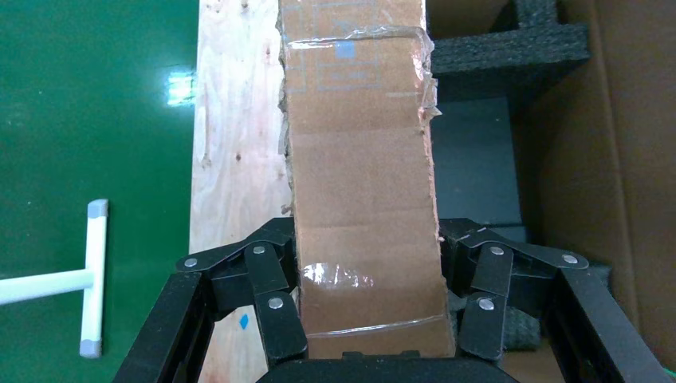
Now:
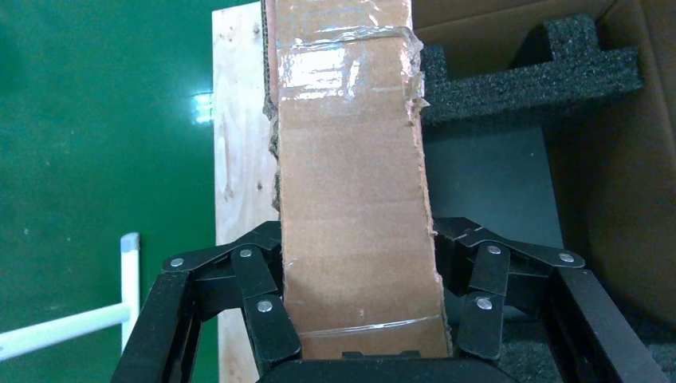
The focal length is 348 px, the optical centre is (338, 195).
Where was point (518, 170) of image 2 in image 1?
[485, 133]
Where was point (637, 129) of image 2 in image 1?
[583, 94]
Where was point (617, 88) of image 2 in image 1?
[569, 57]
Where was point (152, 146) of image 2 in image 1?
[128, 111]
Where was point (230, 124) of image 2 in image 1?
[212, 94]
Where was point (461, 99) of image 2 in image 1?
[440, 56]
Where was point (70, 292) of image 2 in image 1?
[27, 257]
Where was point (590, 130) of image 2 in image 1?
[547, 100]
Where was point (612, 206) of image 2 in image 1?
[561, 165]
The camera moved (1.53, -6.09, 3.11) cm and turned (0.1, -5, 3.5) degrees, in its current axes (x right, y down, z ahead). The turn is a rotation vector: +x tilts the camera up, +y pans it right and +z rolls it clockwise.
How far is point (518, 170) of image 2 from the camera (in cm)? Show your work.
In image 1: (485, 133)
Lens distortion: small
With the camera's turn undone = (485, 133) rotated by (-0.1, 5, -3.5) degrees = (518, 121)
Shift in y = 121 - 170 = -49 px
Pixels from centre = 121 - 195 = -74 px
Depth = (focal length * move down - pixels from centre * move ahead) / shift = (348 * (-6.09) - (-74) * 3.11) / (-49) = (-2119.32 - (-230.14)) / (-49) = -1889.18 / (-49) = 38.6 cm
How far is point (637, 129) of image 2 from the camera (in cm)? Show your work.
In image 1: (583, 94)
Lens distortion: small
With the camera's turn undone = (583, 94) rotated by (-0.1, 5, -3.5) degrees = (624, 71)
Shift in y = 71 - 129 = -58 px
Pixels from centre = 71 - 195 = -124 px
Depth = (focal length * move down - pixels from centre * move ahead) / shift = (348 * (-6.09) - (-124) * 3.11) / (-58) = (-2119.32 - (-385.64)) / (-58) = -1733.68 / (-58) = 29.9 cm
